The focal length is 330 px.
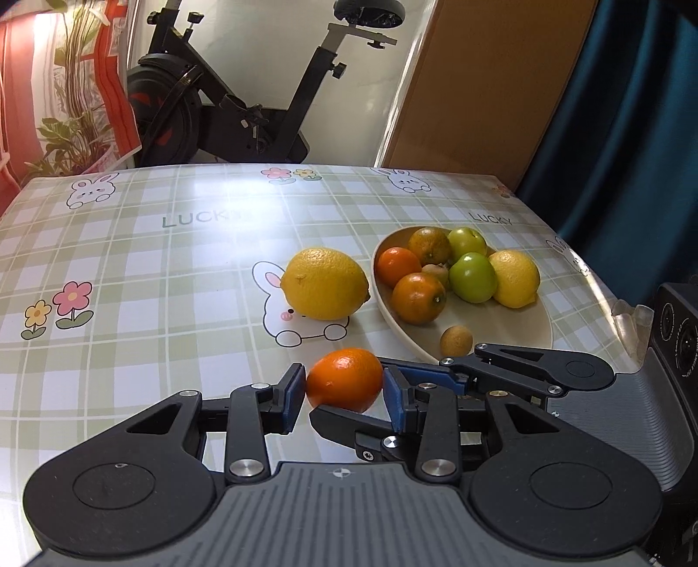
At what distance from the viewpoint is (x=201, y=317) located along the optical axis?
0.225m

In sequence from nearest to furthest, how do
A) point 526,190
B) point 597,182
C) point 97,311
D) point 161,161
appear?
point 97,311, point 597,182, point 526,190, point 161,161

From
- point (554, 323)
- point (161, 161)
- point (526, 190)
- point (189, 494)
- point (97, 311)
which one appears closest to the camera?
point (189, 494)

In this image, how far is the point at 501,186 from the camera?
584mm

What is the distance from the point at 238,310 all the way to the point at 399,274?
133 mm

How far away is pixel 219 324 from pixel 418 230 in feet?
0.664

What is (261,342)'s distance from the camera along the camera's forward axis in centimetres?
22.4

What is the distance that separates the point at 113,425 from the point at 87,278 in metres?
0.139

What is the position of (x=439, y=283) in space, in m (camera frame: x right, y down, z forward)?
(0.072, -0.007, 0.246)

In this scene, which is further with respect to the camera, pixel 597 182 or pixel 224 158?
pixel 224 158

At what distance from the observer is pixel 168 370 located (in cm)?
18.9

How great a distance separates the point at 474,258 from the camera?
277mm

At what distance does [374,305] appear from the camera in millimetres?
273

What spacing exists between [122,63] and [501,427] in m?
1.228

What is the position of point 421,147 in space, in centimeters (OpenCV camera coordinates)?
(15.7, -30.4, 62.1)

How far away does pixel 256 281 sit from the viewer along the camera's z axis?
0.262m

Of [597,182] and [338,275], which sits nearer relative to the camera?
[338,275]

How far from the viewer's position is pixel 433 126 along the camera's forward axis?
58.3cm

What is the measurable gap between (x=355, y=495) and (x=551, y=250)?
51.6 centimetres

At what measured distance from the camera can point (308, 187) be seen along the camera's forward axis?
15.25 inches

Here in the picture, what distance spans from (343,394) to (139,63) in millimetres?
1211

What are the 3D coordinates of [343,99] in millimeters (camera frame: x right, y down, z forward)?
(-10, -708, 1043)

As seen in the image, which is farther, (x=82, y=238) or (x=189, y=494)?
(x=82, y=238)
